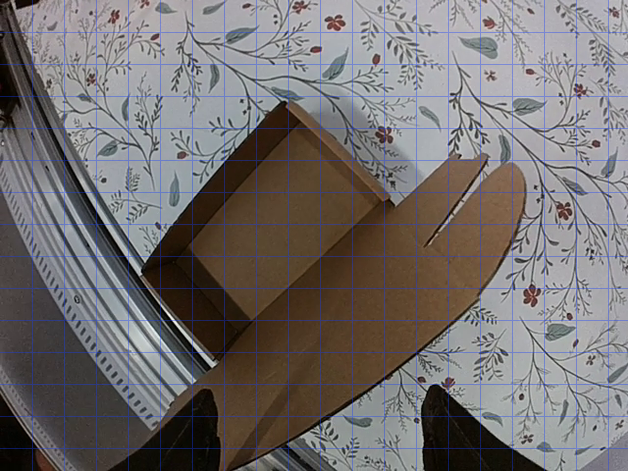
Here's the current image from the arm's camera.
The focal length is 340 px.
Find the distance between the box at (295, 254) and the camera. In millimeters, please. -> 269mm
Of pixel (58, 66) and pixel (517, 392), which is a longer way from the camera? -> pixel (58, 66)
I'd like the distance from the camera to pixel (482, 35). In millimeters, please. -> 217mm
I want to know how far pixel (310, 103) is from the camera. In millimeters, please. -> 251mm
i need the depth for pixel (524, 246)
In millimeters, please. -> 234mm
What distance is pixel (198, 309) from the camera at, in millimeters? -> 269mm
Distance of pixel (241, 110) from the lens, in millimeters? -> 262mm
